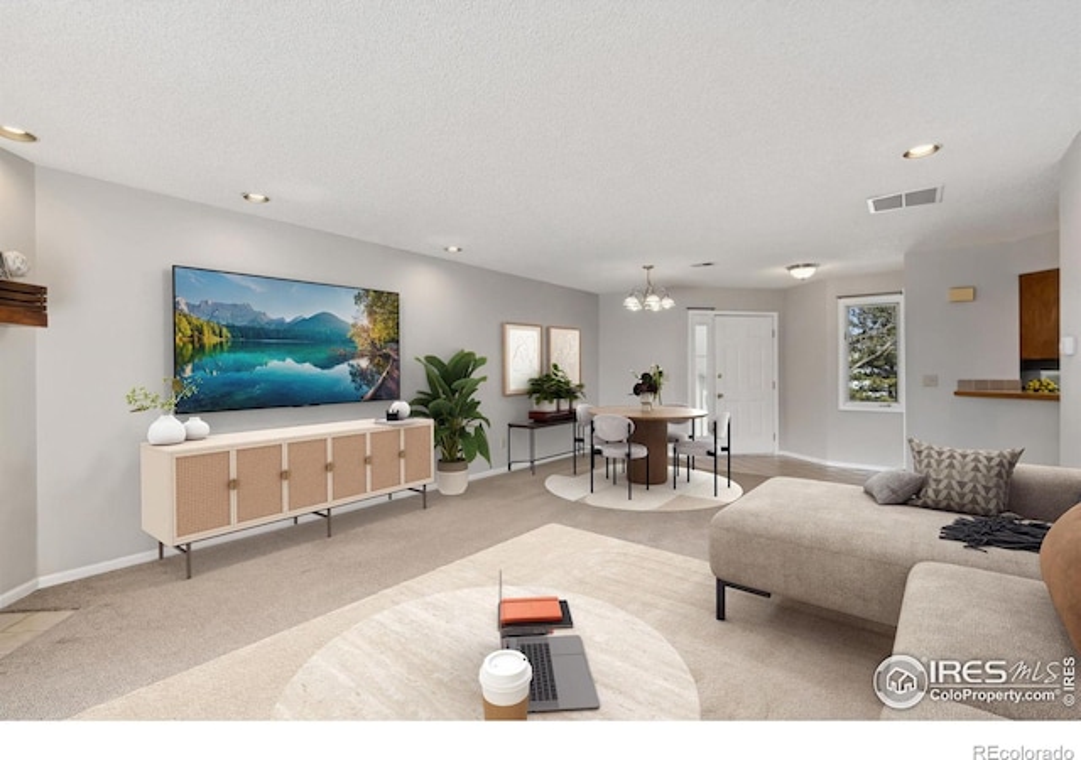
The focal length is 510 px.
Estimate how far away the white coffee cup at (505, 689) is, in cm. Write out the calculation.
Endpoints: (505, 648), (505, 720)
Physical size ≈ 15.3 cm
Size in pixels = 720 − 648 = 72 px
Depth = focal length × physical size ÷ size in pixels = 510 × 15.3 ÷ 72 = 108.4 cm
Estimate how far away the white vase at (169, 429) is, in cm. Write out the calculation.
Endpoints: (147, 432), (186, 432)
Physical size ≈ 24.2 cm
Size in pixels = 186 − 147 = 39 px
Depth = focal length × physical size ÷ size in pixels = 510 × 24.2 ÷ 39 = 316.5 cm
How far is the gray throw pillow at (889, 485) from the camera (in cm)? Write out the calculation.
Endpoints: (863, 485), (923, 485)
Physical size ≈ 30.2 cm
Size in pixels = 923 − 863 = 60 px
Depth = focal length × physical size ÷ size in pixels = 510 × 30.2 ÷ 60 = 256.7 cm
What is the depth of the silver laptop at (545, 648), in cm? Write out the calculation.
Endpoints: (500, 572), (552, 713)
Physical size ≈ 39.1 cm
Size in pixels = √((552 − 500)² + (713 − 572)²) = 150 px
Depth = focal length × physical size ÷ size in pixels = 510 × 39.1 ÷ 150 = 132.9 cm
